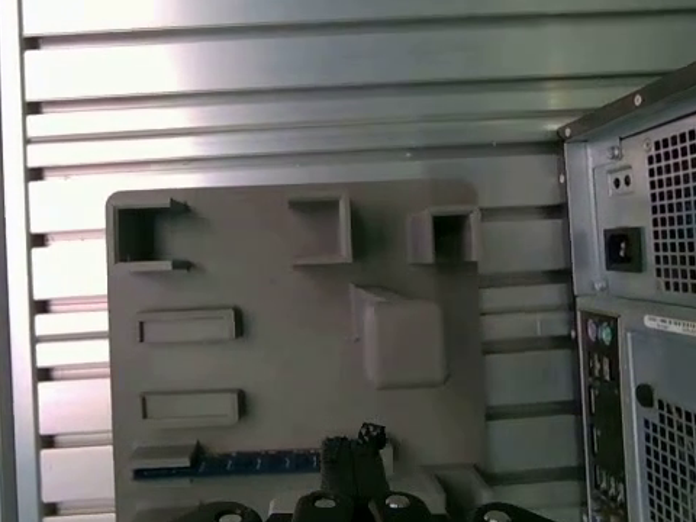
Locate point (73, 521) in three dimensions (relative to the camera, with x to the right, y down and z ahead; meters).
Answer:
(-0.160, 0.152, 0.330)

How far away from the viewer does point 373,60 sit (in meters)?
0.342

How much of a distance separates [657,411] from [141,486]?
273 millimetres

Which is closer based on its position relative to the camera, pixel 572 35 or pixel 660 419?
pixel 660 419

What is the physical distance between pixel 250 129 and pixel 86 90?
3.96 inches

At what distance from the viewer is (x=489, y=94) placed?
34.9 cm

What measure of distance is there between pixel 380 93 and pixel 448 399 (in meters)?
0.185

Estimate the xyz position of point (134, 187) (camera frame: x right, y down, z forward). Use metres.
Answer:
(-0.127, -0.043, 0.332)

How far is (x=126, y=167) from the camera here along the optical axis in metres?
0.331

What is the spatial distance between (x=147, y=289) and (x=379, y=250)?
0.136 meters

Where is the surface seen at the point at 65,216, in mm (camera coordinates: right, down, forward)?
(-166, -26, 328)

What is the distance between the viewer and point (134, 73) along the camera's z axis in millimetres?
330

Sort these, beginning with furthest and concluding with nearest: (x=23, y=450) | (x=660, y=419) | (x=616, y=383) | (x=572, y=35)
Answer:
(x=572, y=35), (x=23, y=450), (x=616, y=383), (x=660, y=419)

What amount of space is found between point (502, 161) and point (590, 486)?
0.639ft

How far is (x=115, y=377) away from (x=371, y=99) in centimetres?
22.2

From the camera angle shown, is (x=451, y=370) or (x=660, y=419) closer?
(x=660, y=419)

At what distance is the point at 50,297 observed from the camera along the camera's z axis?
328 millimetres

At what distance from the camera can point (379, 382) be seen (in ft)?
0.658

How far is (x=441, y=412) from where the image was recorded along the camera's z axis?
34.2cm

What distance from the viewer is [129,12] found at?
0.330m

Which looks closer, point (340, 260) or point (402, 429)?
point (340, 260)

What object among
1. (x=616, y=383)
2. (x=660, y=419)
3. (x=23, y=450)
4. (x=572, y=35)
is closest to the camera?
(x=660, y=419)

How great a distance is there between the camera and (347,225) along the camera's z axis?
0.976 ft
